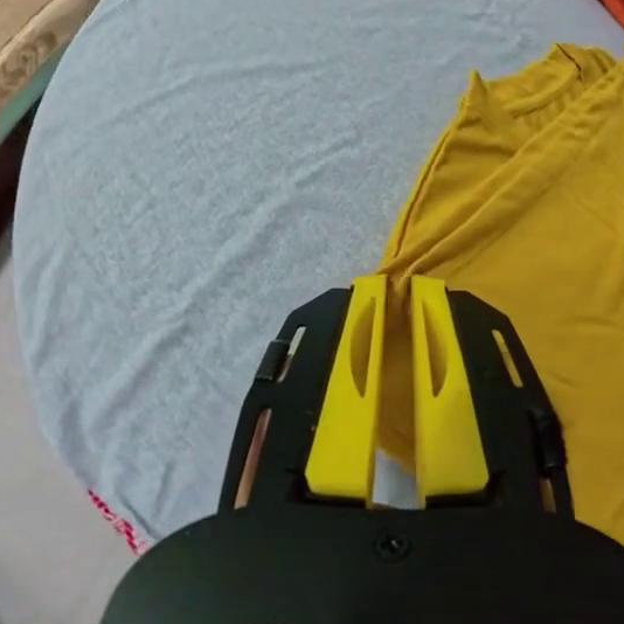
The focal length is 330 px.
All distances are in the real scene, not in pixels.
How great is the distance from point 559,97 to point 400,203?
21.5cm

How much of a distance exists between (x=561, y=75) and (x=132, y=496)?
0.522 metres

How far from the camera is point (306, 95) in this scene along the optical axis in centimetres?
22.4

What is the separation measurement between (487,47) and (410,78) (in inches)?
4.45

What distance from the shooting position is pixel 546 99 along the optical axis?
0.689 ft

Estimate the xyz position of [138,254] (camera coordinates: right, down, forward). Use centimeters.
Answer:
(-12.1, -3.7, 21.3)

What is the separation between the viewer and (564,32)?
0.242 m

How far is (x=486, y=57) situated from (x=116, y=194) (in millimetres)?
346

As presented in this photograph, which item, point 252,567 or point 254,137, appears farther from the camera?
point 254,137

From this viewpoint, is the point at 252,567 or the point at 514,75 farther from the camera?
the point at 514,75

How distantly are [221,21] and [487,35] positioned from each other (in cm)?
27.0

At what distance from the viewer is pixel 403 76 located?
0.226 metres

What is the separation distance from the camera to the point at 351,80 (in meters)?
0.225

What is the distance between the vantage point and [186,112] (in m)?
0.224

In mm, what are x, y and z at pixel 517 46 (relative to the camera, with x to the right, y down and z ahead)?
(201, -286, 232)

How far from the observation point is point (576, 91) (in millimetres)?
215

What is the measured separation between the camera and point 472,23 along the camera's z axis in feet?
0.774

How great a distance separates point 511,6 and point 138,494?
61.3 cm

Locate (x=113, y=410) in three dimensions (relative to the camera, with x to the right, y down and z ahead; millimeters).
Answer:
(-137, 66, 203)

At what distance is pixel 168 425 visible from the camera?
202 mm
